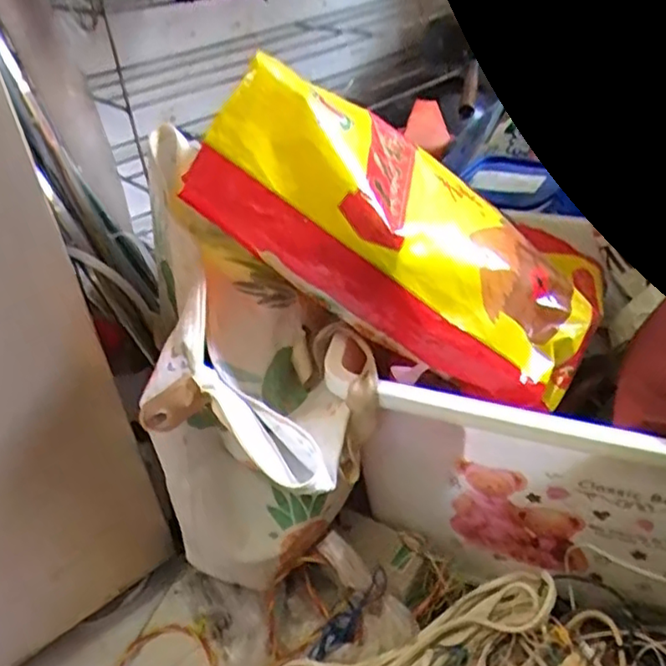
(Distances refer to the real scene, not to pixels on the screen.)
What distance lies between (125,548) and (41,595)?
100mm

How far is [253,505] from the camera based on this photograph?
667mm

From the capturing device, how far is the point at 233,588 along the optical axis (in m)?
0.757

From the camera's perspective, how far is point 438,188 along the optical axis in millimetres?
658

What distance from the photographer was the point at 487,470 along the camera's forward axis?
641 millimetres

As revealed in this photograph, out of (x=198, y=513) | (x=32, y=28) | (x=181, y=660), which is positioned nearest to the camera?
(x=198, y=513)

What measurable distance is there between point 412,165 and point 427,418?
0.821 ft

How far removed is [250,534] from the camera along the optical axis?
67.8 cm

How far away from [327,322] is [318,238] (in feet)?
0.611

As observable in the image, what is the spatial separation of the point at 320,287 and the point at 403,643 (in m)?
0.390

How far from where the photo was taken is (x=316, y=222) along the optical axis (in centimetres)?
52.8

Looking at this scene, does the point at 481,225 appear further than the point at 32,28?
No

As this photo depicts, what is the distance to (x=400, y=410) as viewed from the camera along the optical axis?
61.7cm

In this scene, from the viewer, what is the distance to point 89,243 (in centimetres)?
76.3

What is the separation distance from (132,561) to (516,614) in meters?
0.443

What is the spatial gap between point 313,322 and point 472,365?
17.8cm

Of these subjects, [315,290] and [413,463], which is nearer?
[315,290]

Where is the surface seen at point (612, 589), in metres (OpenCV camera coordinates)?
(0.259, 0.238, 0.614)

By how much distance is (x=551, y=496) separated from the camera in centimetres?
61.3

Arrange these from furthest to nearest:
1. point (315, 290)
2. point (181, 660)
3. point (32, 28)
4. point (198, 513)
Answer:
point (32, 28)
point (181, 660)
point (198, 513)
point (315, 290)

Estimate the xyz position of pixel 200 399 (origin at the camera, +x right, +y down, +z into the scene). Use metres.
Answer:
(-0.109, 0.055, 0.545)

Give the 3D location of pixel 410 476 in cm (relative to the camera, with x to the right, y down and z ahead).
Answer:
(8.0, 14.9, 68.8)
